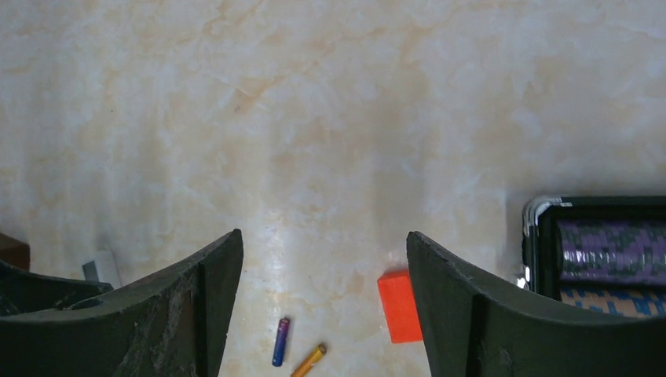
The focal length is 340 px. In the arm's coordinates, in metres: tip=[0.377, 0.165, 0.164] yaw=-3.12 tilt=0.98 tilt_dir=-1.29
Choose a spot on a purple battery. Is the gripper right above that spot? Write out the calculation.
Purple battery: pixel (283, 325)
Where the gripper would land: (388, 226)
Offset right in the picture ≈ -0.098 m
Offset up in the picture ≈ -0.093 m
Picture right, in the arm's axes = (cos(yaw), sin(yaw)) = (cos(-3.12), sin(-3.12)) = (-1.000, -0.022)
Picture up, in the arm's axes = (-sin(yaw), cos(yaw)) = (0.022, -1.000)
Move = offset right * picture right + offset up * picture up = -0.098 * (-1.000, -0.022) + (-0.093) * (0.022, -1.000) = (0.096, 0.095) m
Goal = tip + move = (0.377, 0.165) + (0.096, 0.095) = (0.473, 0.260) m
Distance to move = sqrt(0.096^2 + 0.095^2) = 0.135 m
Lined up (within 0.02 m)? 0.135 >= 0.02, so no
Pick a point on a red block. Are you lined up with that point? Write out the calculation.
Red block: pixel (394, 283)
Where the gripper would land: (388, 226)
Offset right in the picture ≈ 0.009 m
Offset up in the picture ≈ -0.042 m
Picture right, in the arm's axes = (cos(yaw), sin(yaw)) = (cos(-3.12), sin(-3.12)) = (-1.000, -0.022)
Picture up, in the arm's axes = (-sin(yaw), cos(yaw)) = (0.022, -1.000)
Move = offset right * picture right + offset up * picture up = 0.009 * (-1.000, -0.022) + (-0.042) * (0.022, -1.000) = (-0.010, 0.042) m
Goal = tip + move = (0.377, 0.165) + (-0.010, 0.042) = (0.367, 0.207) m
Distance to move = sqrt((-0.010)^2 + 0.042^2) = 0.043 m
Lined up (within 0.02 m)? 0.043 >= 0.02, so no
